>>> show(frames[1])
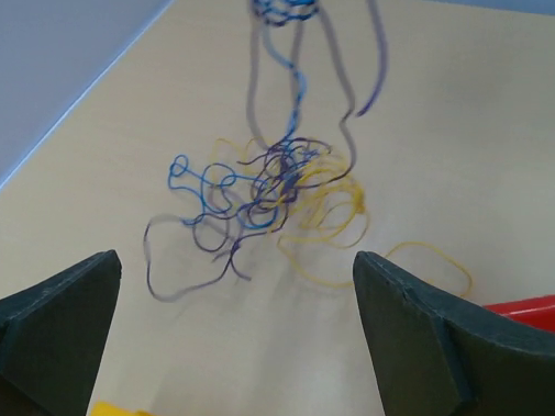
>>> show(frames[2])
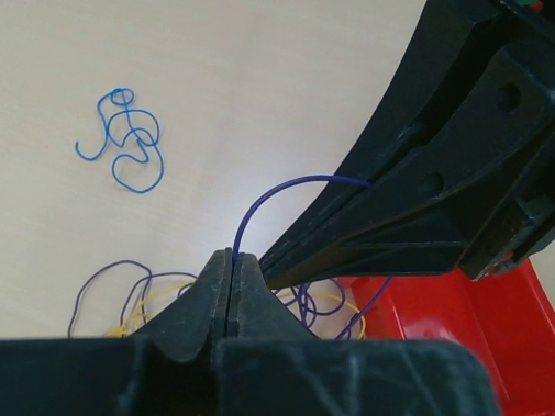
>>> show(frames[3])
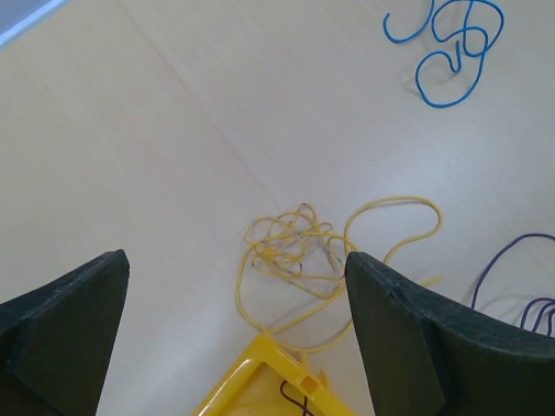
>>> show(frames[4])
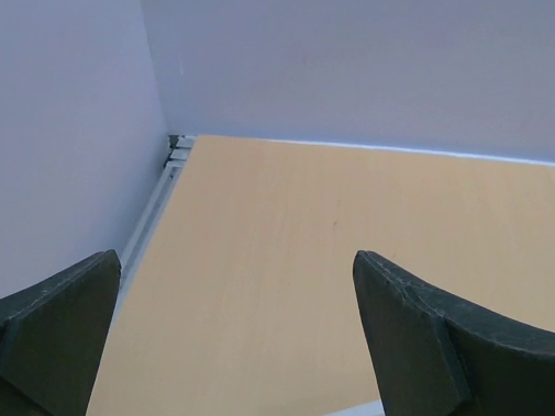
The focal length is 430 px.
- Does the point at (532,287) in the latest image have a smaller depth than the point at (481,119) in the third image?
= Nope
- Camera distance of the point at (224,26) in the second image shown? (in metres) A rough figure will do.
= 0.47
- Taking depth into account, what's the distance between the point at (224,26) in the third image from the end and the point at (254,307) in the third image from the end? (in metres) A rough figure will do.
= 0.45
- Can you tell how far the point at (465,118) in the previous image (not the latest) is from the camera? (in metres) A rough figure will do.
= 0.32
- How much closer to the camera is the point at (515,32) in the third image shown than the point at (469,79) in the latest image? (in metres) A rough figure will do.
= 0.23
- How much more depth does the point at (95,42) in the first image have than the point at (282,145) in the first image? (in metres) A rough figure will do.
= 0.08
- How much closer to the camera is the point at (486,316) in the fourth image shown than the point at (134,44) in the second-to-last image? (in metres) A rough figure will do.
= 0.26
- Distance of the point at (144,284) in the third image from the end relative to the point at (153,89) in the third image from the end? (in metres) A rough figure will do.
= 0.20
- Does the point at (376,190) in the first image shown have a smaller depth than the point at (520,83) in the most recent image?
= Yep
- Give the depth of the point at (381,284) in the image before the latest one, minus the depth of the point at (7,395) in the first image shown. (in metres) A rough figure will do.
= 0.03
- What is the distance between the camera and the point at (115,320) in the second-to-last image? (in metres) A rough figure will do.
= 0.14
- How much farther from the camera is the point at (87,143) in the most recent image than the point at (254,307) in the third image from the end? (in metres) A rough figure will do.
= 0.35
